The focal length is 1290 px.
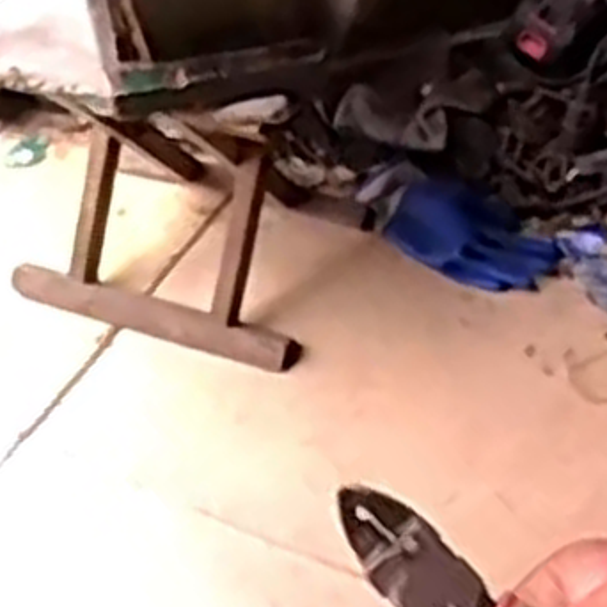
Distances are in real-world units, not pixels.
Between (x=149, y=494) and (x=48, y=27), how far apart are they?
38.5 centimetres

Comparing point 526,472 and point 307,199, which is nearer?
point 526,472

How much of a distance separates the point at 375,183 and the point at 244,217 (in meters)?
0.18

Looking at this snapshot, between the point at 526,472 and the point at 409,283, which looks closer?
the point at 526,472

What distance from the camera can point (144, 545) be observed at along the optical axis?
105.6 cm

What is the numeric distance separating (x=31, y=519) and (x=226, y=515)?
0.15 meters

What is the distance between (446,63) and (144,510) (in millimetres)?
549

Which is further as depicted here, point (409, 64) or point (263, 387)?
point (409, 64)

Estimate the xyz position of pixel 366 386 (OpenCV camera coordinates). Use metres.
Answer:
(0.056, 0.072, 1.143)

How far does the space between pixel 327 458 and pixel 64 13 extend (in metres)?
0.42

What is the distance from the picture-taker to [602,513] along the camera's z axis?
1.03 m

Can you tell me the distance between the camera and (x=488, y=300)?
3.921 ft

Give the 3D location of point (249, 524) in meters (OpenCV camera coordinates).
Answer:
(-0.041, 0.175, 1.065)

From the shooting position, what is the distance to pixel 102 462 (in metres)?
1.11

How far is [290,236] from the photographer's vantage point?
125.2 centimetres

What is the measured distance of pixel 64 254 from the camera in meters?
1.28

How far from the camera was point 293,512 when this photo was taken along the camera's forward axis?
1.06 meters

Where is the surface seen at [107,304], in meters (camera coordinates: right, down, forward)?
(-0.177, -0.001, 1.217)

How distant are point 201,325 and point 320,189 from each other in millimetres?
227

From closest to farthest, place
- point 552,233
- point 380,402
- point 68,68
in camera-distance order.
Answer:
1. point 68,68
2. point 380,402
3. point 552,233

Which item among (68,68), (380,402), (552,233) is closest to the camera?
(68,68)

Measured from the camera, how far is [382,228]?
1.27 metres

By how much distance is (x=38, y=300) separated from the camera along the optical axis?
123.9 cm
